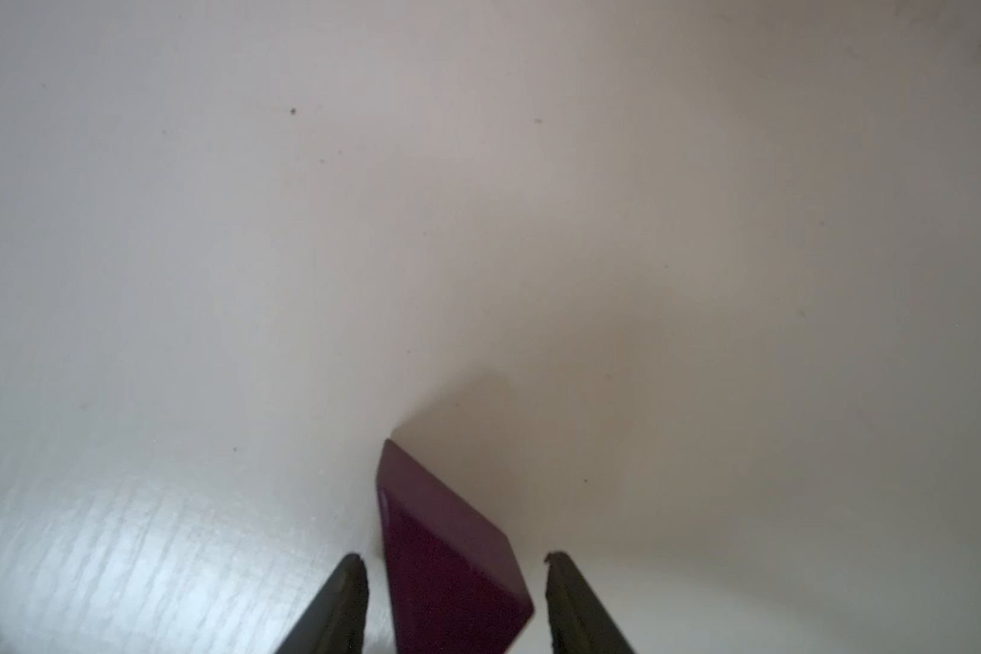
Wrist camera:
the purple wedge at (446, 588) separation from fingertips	0.9 in
